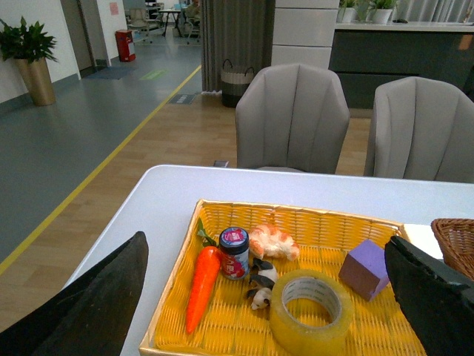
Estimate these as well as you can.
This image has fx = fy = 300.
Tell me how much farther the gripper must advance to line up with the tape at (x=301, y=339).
14.0 centimeters
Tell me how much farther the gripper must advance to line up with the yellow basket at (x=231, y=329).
17.8 centimeters
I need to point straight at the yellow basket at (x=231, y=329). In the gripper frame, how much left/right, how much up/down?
1.6 centimeters to the left, 31.8 centimeters down
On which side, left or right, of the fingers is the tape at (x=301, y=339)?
Right
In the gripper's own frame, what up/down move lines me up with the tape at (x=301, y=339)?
28.1 centimeters down
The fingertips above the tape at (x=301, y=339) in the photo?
Yes
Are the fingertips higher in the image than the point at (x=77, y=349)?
Yes
